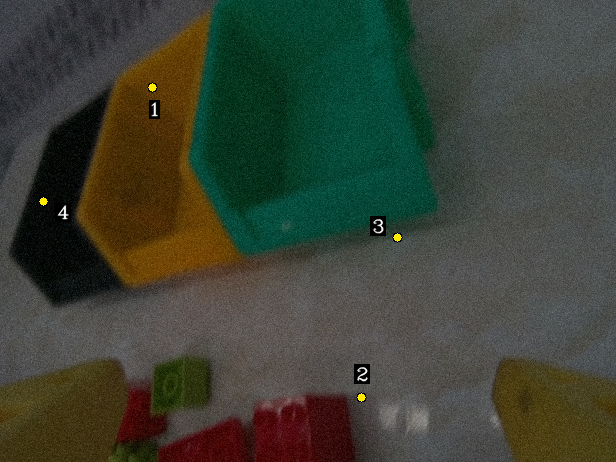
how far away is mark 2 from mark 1 29.8 cm
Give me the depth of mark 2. 19.5 cm
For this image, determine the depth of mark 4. 36.3 cm
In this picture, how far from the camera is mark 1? 32.7 cm
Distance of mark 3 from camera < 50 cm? yep
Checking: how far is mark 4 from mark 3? 34.2 cm
